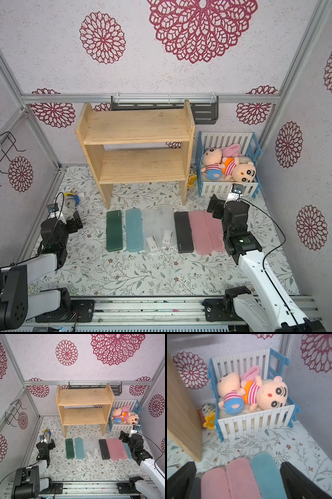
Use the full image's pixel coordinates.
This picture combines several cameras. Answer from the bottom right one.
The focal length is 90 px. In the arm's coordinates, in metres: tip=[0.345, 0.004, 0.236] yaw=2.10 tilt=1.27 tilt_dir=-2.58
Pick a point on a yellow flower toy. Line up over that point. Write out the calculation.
Yellow flower toy: at (210, 421)
Going straight down, the gripper lands at: (246, 498)
Error right in the picture ~ -0.141 m
Error up in the picture ~ 0.234 m
Picture right, in the arm's axes = (cos(yaw), sin(yaw)) = (cos(2.10), sin(2.10)) = (-0.505, 0.863)
Picture up, in the arm's axes = (-sin(yaw), cos(yaw)) = (-0.863, -0.505)
Move = error right * picture right + error up * picture up = -0.141 * (-0.505, 0.863) + 0.234 * (-0.863, -0.505) = (-0.131, -0.240) m
Goal = tip + move = (0.345, 0.004) + (-0.131, -0.240) = (0.214, -0.236) m
Length of the move = sqrt((-0.131)**2 + (-0.240)**2) = 0.273 m
Already lined up (within 0.02 m)? 0.273 >= 0.02, so no
